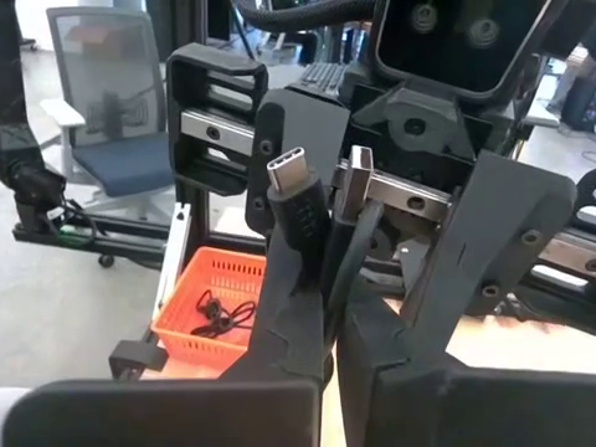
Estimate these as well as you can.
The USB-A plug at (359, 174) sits 9.3 cm from the camera.
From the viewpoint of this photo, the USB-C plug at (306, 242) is 10.1 cm away.
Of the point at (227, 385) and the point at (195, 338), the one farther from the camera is the point at (195, 338).
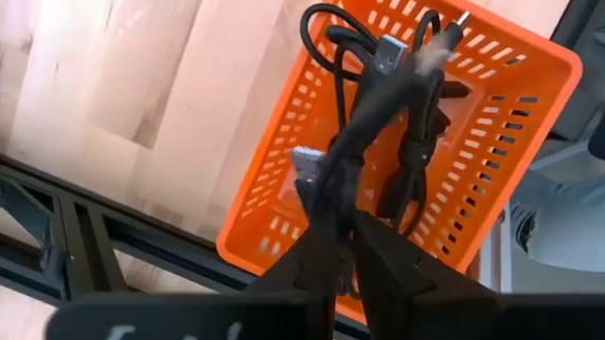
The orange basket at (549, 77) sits 15.6 cm from the camera.
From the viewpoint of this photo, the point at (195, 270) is 23.6 cm away.
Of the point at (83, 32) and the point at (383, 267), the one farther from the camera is the point at (83, 32).
